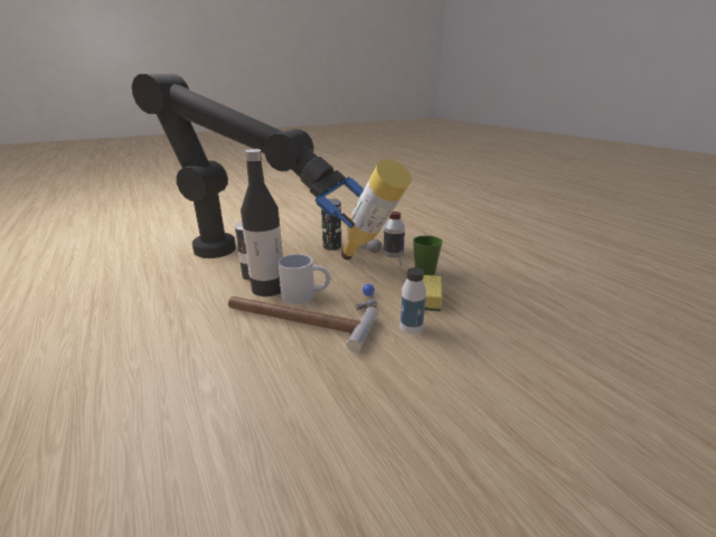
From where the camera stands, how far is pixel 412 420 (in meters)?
0.541

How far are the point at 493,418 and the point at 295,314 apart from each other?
1.268 ft

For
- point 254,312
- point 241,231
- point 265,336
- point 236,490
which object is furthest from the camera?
point 241,231

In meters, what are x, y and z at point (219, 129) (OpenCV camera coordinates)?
(-0.318, -0.320, 0.894)

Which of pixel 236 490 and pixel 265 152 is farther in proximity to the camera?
pixel 265 152

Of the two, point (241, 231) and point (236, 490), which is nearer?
point (236, 490)

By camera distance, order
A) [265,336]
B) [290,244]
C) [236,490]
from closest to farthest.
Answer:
[236,490]
[265,336]
[290,244]

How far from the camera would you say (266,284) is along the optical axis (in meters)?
0.830

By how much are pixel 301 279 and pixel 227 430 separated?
1.108 ft

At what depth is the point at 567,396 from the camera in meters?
0.580

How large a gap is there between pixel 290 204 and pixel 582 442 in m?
1.186

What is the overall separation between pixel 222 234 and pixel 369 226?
0.427 m

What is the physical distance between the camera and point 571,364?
2.117 feet

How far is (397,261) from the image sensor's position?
1004mm

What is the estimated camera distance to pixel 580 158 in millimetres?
2251

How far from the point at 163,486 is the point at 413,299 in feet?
1.466

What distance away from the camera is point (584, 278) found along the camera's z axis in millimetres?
920

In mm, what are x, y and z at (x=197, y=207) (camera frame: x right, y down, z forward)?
(-405, -154, 981)

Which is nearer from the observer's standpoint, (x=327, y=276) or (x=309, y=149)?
(x=327, y=276)

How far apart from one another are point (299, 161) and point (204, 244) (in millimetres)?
349

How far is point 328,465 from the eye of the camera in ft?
1.566

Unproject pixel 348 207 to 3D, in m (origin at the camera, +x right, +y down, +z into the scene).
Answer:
(-0.035, -0.222, 1.414)

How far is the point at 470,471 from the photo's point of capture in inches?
18.52
